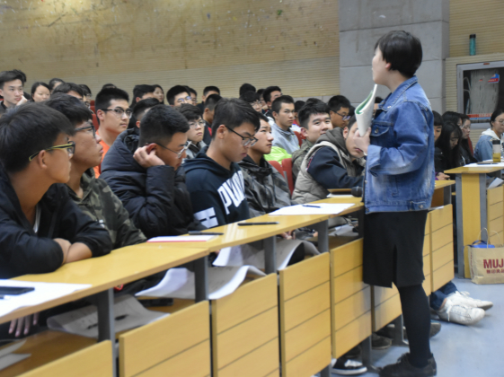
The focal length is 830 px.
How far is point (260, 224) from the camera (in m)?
3.193
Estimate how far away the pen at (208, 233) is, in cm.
295.2
